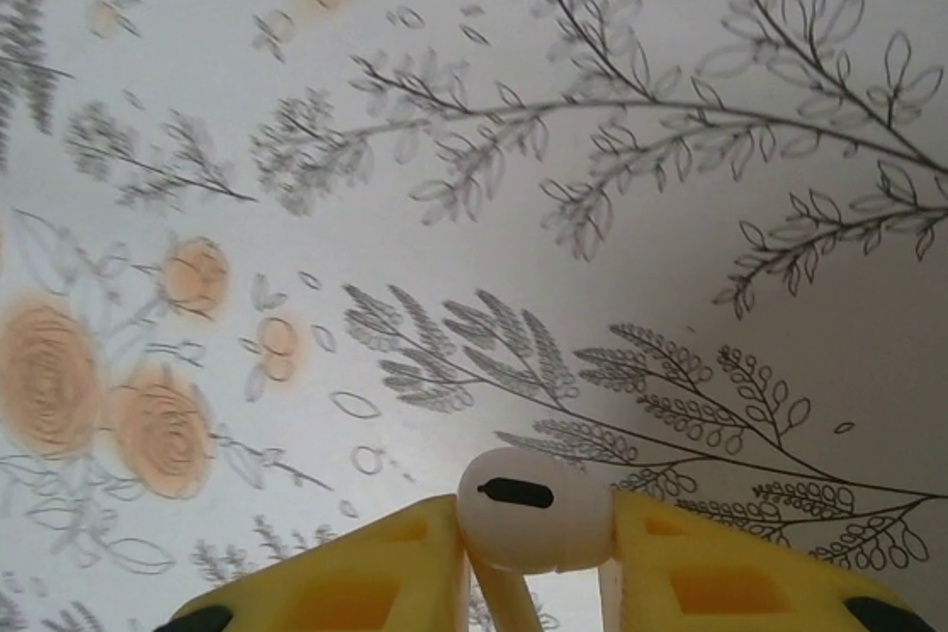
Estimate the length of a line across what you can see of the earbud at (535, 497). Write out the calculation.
Real size ≈ 1.4 cm
Opposite edges: (535, 452), (535, 573)
Size in pixels = 573 - 452 = 121 px
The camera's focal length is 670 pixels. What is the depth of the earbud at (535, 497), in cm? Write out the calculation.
Depth = focal length * real size / size in pixels = 670 * 1.4 / 121 = 7.8 cm
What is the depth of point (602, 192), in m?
0.11
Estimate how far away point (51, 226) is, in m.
0.16
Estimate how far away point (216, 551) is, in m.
0.15
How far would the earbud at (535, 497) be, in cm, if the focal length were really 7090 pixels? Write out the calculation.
Depth = focal length * real size / size in pixels = 7090 * 1.4 / 121 = 82.0 cm
